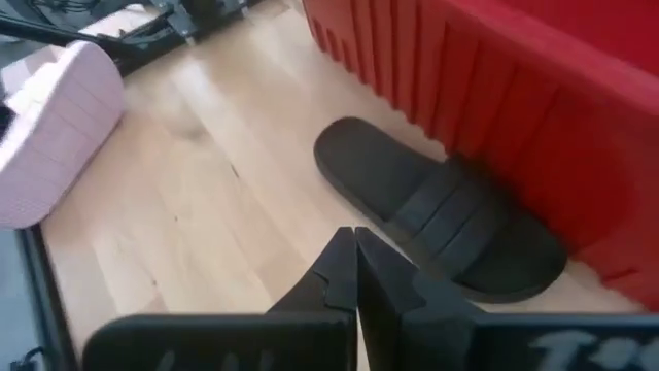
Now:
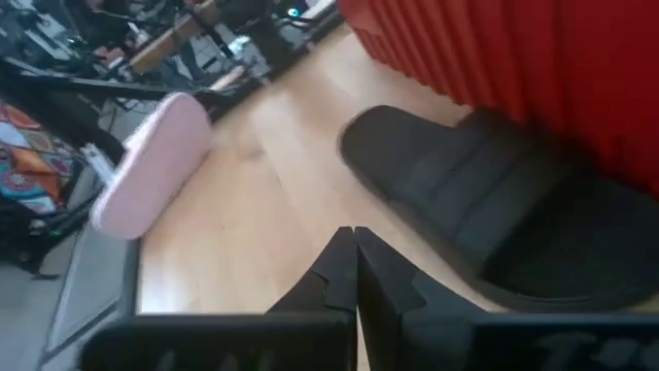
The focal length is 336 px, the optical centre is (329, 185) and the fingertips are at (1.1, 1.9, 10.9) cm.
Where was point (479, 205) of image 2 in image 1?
[458, 233]
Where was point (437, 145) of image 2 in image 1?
[423, 178]
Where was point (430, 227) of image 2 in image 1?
[419, 245]
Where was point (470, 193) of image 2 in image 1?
[452, 223]
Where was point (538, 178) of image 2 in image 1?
[494, 220]
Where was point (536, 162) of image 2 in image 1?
[492, 204]
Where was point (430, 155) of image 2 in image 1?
[421, 188]
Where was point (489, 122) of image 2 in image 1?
[459, 165]
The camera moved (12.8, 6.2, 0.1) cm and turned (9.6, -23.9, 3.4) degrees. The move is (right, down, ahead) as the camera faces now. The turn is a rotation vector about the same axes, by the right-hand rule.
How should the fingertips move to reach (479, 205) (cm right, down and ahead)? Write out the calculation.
Same point in image 1: (458, 233)
Lens distortion: small
Corrected for the turn = (458, 233) rotated by (-9.6, 23.9, -3.4) degrees = (683, 304)
Disparity in x = 683 − 479 = 204 px
Pixels from centre = 683 − 329 = 354 px
Depth = (focal length × move right − pixels from centre × move ahead) ÷ disparity = (336 × 12.8 − 354 × 0.1) ÷ 204 = (4300.8 − 35.4) ÷ 204 = 4265.4 ÷ 204 = 20.9 cm
Right of the camera = (x − centre x) × depth ÷ focal length = (479 − 329) × 20.9 ÷ 336 = 9.3 cm
Down from the camera = (y − centre y) × depth ÷ focal length = (205 − 185) × 20.9 ÷ 336 = 1.2 cm
From the fingertips = (right, down, depth) − fingertips = (9.3, 1.2, 20.9) − (1.1, 1.9, 10.9) = (8.2, -0.7, 10.0) cm
Would the fingertips close on that exact spot? no
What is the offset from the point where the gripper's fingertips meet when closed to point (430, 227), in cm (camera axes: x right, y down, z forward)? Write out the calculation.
Same point in image 1: (419, 245)
Lens distortion: small
Corrected for the turn = (419, 245) rotated by (-9.6, 23.9, -3.4) degrees = (618, 318)
Disparity in x = 618 − 430 = 188 px
Pixels from centre = 618 − 329 = 289 px
Depth = (focal length × move right − pixels from centre × move ahead) ÷ disparity = (336 × 12.8 − 289 × 0.1) ÷ 188 = (4300.8 − 28.9) ÷ 188 = 4271.9 ÷ 188 = 22.7 cm
Right of the camera = (x − centre x) × depth ÷ focal length = (430 − 329) × 22.7 ÷ 336 = 6.8 cm
Down from the camera = (y − centre y) × depth ÷ focal length = (227 − 185) × 22.7 ÷ 336 = 2.8 cm
From the fingertips = (right, down, depth) − fingertips = (6.8, 2.8, 22.7) − (1.1, 1.9, 10.9) = (5.7, 0.9, 11.8) cm
Would the fingertips close on that exact spot? no
